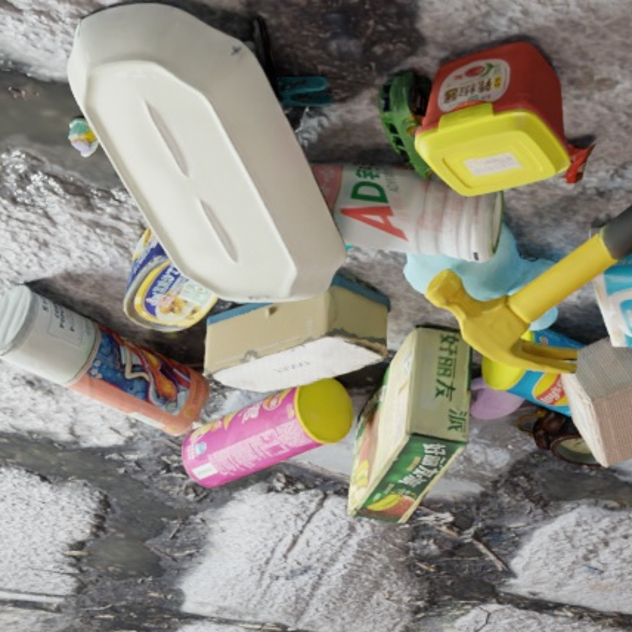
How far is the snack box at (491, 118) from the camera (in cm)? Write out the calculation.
Edges: (416, 150), (589, 150)
True span across the line of sight ≈ 11.6 cm
Apparent span = 589 - 416 = 173 px
Focal length ≈ 1350 px
Depth = focal length * true span / apparent span = 1350 * 11.6 / 173 = 90.5 cm
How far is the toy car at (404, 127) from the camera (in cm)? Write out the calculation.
Edges: (411, 69), (415, 171)
True span across the line of sight ≈ 7.3 cm
Apparent span = sqrt((415 - 411)^2 + (171 - 69)^2) = 102 px
Depth = focal length * true span / apparent span = 1350 * 7.3 / 102 = 96.6 cm
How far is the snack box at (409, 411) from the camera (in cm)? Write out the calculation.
Edges: (445, 328), (394, 522)
True span across the line of sight ≈ 19.7 cm
Apparent span = sqrt((445 - 394)^2 + (522 - 328)^2) = 201 px
Depth = focal length * true span / apparent span = 1350 * 19.7 / 201 = 132.3 cm
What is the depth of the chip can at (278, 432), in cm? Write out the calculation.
Edges: (182, 463), (351, 401)
True span across the line of sight ≈ 18.8 cm
Apparent span = sqrt((351 - 182)^2 + (463 - 401)^2) = 180 px
Depth = focal length * true span / apparent span = 1350 * 18.8 / 180 = 141.0 cm
